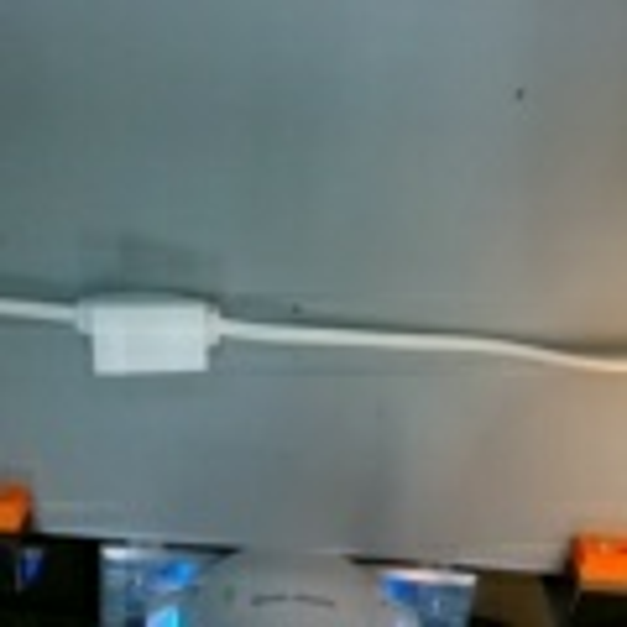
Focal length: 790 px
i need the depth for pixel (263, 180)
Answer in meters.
Approximately 0.316 m
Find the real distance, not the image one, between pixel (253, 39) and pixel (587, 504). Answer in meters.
Approximately 0.257 m
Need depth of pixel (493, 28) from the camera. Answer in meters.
Approximately 0.293 m
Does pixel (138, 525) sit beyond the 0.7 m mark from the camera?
Nope
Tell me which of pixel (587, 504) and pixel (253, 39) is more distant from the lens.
Pixel (587, 504)
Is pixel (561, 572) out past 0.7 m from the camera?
Nope
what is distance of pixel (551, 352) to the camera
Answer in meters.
Approximately 0.347 m
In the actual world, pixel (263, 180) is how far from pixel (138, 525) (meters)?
Approximately 0.182 m
